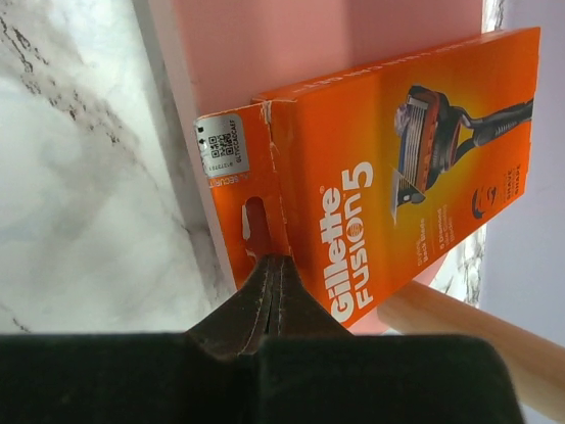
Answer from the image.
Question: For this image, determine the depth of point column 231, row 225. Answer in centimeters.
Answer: around 13.5cm

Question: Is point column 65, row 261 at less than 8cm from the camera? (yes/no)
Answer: no

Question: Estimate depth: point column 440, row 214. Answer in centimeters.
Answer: around 17.9cm

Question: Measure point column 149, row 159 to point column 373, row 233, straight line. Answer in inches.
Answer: around 3.6in

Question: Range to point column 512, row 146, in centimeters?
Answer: around 20.6cm

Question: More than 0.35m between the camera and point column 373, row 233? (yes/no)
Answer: no

